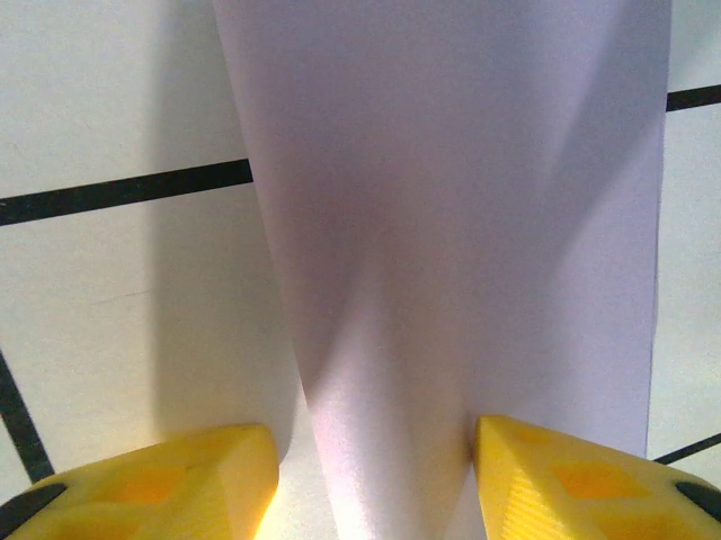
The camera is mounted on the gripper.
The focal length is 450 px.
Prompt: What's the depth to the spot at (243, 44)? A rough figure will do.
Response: 68 millimetres.

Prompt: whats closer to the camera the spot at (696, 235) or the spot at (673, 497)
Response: The spot at (673, 497).

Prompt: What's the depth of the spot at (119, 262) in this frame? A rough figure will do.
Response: 71 millimetres.

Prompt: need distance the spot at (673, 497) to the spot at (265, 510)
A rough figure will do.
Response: 72 millimetres.

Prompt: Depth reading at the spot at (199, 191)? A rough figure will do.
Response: 72 millimetres.

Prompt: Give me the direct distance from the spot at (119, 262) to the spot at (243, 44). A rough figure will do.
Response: 39 millimetres.

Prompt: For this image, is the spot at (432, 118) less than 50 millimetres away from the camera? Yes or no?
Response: No.

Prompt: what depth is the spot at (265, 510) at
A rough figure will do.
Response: 91 millimetres.

